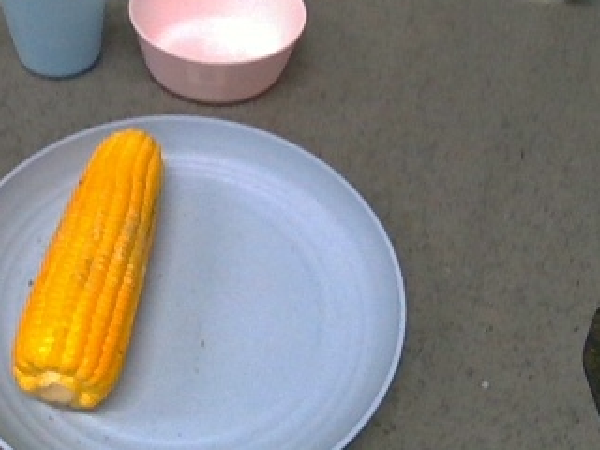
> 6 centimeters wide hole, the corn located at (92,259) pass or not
yes
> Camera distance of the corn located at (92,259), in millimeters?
347
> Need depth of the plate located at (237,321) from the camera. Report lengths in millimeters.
381
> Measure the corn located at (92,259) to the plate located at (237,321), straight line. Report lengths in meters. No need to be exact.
0.08
